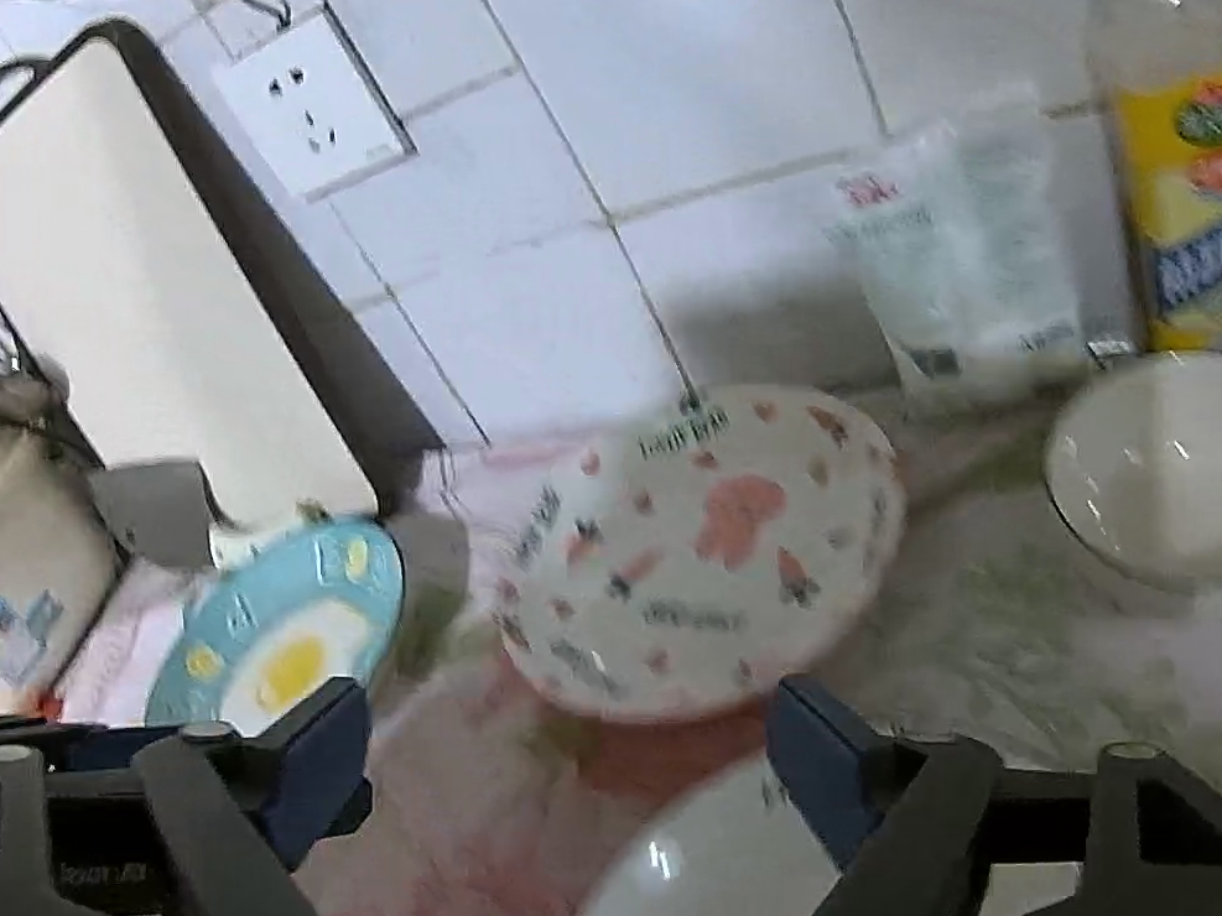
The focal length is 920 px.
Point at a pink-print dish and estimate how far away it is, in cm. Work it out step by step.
Position in the image: (705, 557)
Edge pixels: (503, 645), (898, 468)
Size in pixels = √((898 − 503)² + (645 − 468)²) = 433 px
Actual size ≈ 19.8 cm
Distance = focal length × actual size ÷ size in pixels = 920 × 19.8 ÷ 433 = 42.1 cm
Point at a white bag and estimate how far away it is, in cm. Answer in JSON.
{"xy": [976, 261], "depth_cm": 37.4}
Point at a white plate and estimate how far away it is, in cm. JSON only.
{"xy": [705, 853], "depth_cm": 30.0}
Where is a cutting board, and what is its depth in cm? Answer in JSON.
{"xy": [146, 270], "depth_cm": 53.4}
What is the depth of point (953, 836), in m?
0.073
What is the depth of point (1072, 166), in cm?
35.5
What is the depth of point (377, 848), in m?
0.408
